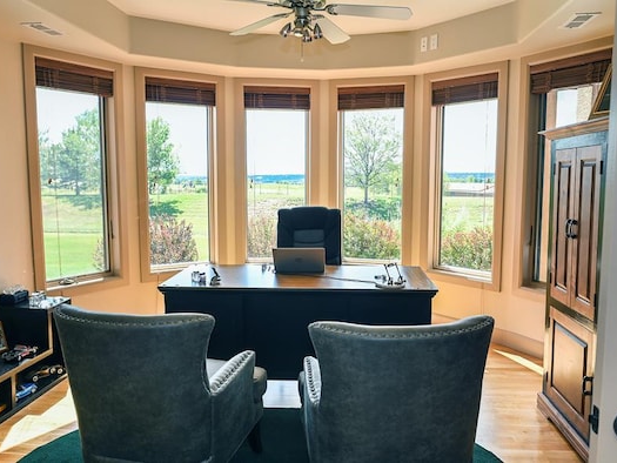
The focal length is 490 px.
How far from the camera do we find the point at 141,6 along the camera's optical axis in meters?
3.91

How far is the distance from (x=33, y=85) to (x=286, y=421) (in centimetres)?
316

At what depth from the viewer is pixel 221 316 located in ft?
10.3

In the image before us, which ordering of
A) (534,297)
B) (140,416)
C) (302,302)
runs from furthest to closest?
(534,297), (302,302), (140,416)

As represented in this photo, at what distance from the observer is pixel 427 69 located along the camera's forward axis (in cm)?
461

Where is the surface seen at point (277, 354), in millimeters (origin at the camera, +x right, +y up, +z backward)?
(-202, -813, -3237)

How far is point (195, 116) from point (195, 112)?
0.15 feet

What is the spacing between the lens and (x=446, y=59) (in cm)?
425

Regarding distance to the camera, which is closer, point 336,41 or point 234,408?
point 234,408

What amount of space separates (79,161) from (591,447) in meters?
4.36

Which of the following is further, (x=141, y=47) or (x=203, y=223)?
(x=203, y=223)

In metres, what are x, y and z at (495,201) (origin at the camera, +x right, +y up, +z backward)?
(1.67, 0.27, -4.35)

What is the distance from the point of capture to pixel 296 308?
3167mm

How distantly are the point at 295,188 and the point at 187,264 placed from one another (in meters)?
1.38

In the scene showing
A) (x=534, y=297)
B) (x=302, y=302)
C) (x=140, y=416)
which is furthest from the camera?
(x=534, y=297)

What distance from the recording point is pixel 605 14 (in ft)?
9.83

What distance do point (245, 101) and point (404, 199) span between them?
6.27ft

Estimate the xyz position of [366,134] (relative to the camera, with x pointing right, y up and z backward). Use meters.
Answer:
(0.60, 1.01, -5.09)

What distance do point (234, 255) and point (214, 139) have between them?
1.21 metres

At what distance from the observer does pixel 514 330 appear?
4.24 metres

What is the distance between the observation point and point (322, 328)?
171cm

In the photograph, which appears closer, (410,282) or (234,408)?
(234,408)

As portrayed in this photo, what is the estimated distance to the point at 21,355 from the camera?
128 inches
